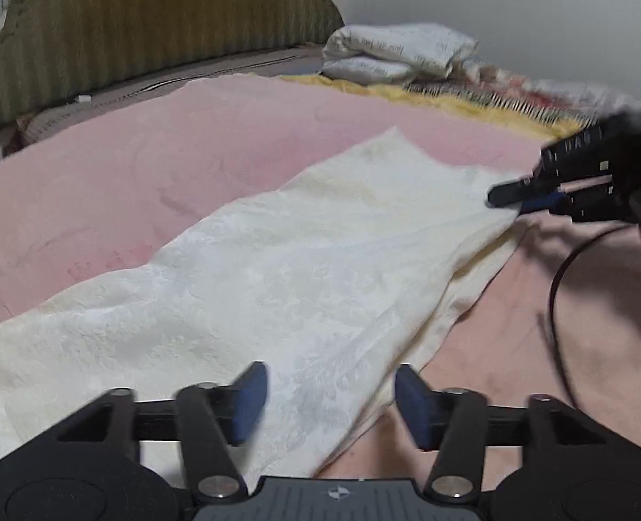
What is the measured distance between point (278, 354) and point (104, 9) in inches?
56.27

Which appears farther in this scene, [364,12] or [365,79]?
[364,12]

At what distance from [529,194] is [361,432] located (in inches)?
8.18

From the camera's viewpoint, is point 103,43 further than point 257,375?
Yes

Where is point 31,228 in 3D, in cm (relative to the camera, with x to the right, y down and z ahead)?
(-27.4, -3.4, 30.4)

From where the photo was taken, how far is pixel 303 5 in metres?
1.658

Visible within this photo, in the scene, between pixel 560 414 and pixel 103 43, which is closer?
pixel 560 414

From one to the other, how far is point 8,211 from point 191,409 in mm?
412

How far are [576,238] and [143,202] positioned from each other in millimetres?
362

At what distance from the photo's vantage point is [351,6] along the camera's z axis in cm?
188.5

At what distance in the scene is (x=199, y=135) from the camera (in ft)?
1.528

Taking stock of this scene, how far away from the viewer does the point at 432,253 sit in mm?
244

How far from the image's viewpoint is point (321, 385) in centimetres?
16.2

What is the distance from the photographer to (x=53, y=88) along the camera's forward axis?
101.0cm

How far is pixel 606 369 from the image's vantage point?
16.9 cm

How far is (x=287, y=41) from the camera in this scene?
1688 mm

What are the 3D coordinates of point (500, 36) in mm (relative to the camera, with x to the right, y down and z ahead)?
(776, -1000, 1425)

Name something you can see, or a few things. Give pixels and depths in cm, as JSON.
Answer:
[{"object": "pink bedspread", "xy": [102, 186], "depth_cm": 35.8}]
